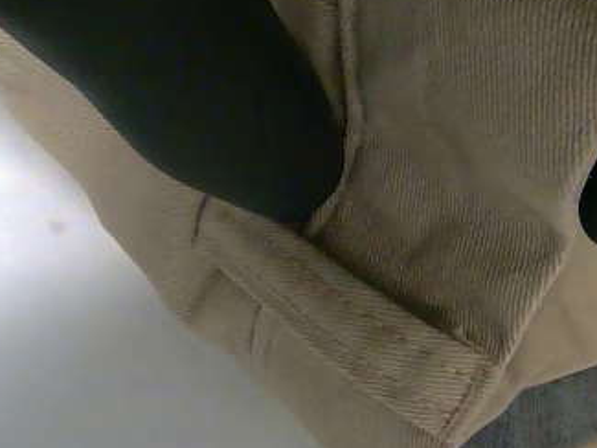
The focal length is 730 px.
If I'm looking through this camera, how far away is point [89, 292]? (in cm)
It's about 16.2 centimeters away.
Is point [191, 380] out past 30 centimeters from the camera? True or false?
false
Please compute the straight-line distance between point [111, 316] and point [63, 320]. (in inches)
The distance is about 0.4 inches.
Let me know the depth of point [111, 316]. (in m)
I'd estimate 0.160 meters.
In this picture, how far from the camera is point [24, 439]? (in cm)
It's about 14.8 centimeters away.
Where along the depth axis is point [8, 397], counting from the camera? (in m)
That's 0.150 meters.
